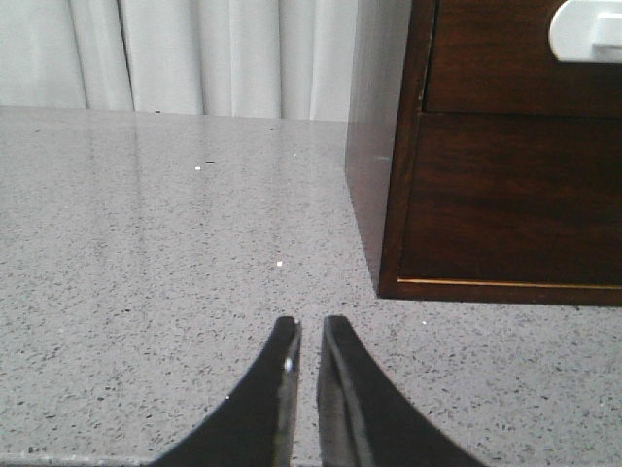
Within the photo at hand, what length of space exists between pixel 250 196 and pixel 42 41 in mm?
499

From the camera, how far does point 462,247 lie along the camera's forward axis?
0.283 metres

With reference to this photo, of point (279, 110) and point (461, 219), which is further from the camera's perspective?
point (279, 110)

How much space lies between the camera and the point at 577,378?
0.241 metres

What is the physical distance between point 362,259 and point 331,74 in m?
0.471

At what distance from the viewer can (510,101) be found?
0.247 metres

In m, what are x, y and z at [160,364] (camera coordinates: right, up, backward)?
(-0.075, -0.075, -0.241)

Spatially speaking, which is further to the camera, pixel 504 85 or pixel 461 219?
pixel 461 219

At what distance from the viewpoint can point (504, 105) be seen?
0.248 meters

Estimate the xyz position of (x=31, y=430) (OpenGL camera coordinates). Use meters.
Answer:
(-0.118, -0.091, -0.203)

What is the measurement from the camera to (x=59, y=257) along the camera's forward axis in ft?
1.103

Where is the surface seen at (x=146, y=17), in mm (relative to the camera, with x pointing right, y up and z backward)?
(-242, 287, -708)

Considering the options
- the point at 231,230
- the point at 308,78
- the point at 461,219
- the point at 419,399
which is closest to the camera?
the point at 419,399

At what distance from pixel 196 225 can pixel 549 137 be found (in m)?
0.262

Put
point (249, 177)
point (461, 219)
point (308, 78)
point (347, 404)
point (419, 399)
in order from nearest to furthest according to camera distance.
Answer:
1. point (347, 404)
2. point (419, 399)
3. point (461, 219)
4. point (249, 177)
5. point (308, 78)

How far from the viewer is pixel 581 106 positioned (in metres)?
0.249

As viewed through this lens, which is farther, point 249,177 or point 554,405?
point 249,177

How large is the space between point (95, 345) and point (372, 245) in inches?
6.83

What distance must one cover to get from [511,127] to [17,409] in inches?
10.69

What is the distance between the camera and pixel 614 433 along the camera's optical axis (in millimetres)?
211

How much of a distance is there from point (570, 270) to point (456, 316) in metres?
0.074

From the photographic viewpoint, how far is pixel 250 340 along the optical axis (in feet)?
0.852

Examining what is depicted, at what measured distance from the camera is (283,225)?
0.396 meters
